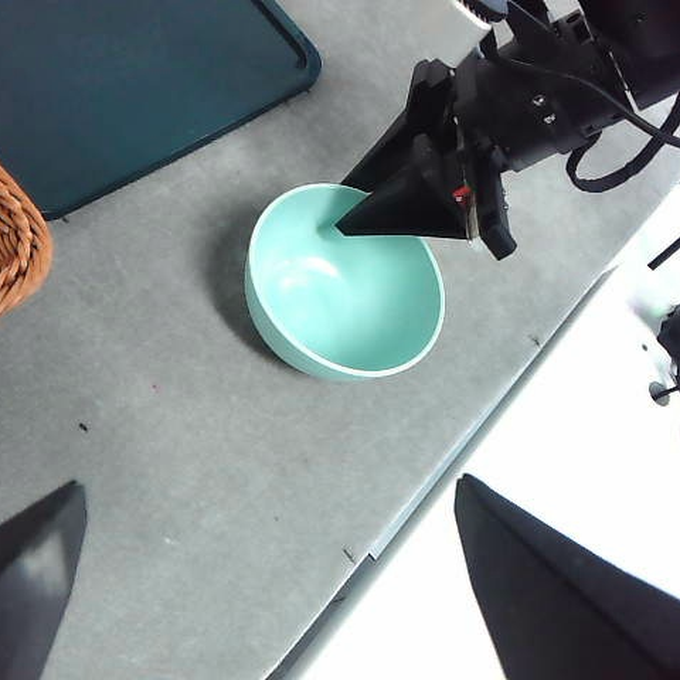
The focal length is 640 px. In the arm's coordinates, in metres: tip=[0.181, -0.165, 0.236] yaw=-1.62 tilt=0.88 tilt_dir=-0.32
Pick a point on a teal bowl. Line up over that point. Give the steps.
Teal bowl: pixel (353, 332)
Where the gripper would land: (139, 606)
Offset right in the picture: about 0.115 m
Offset up in the picture: about 0.159 m
Picture right, in the arm's axes = (cos(yaw), sin(yaw)) = (cos(-1.62), sin(-1.62)) = (-0.049, -0.999)
Picture up, in the arm's axes = (-sin(yaw), cos(yaw)) = (0.999, -0.049)
Move = offset right * picture right + offset up * picture up = 0.115 * (-0.049, -0.999) + 0.159 * (0.999, -0.049) = (0.153, -0.123) m
Target = tip + move = (0.181, -0.165) + (0.153, -0.123) = (0.334, -0.288) m
Distance to move = sqrt(0.153^2 + (-0.123)^2) = 0.196 m
Lined up before moving (within 0.02 m)? 0.196 >= 0.02, so no
